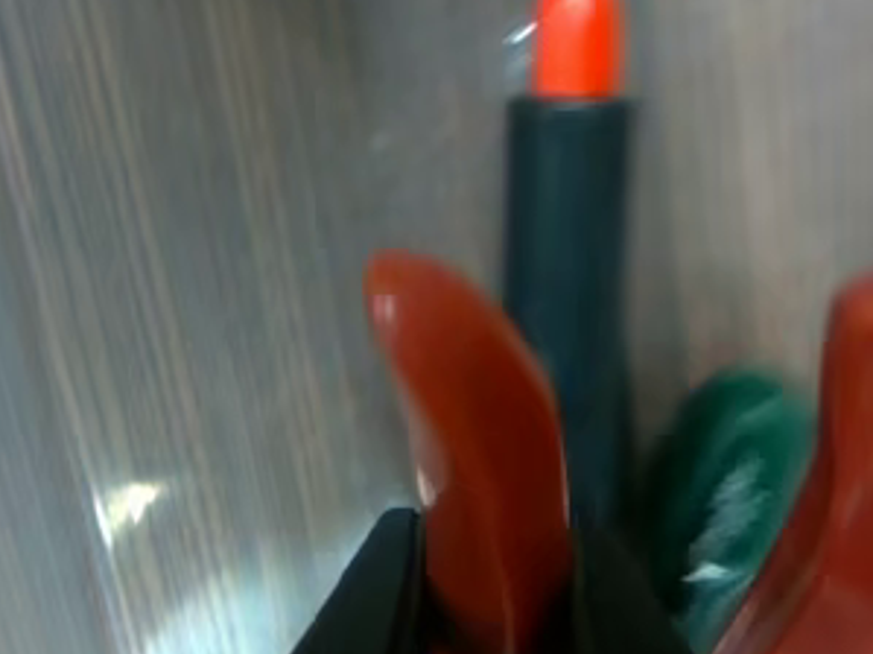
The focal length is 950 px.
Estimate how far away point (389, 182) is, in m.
0.143
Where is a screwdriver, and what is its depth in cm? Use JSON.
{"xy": [570, 115], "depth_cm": 13.2}
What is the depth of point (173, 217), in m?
0.144
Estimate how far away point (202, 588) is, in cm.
15.9
